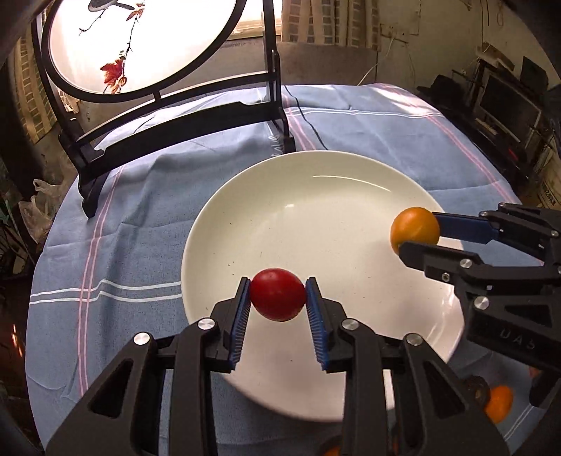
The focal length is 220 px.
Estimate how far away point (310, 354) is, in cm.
14.0
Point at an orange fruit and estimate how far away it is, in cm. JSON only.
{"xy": [414, 228], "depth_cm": 11.8}
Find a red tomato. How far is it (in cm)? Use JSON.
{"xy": [278, 294], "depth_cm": 10.9}
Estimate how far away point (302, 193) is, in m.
0.228
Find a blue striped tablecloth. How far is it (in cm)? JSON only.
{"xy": [123, 210], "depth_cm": 23.8}
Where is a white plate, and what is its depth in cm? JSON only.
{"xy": [316, 196], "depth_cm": 22.7}
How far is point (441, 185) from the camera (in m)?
0.247
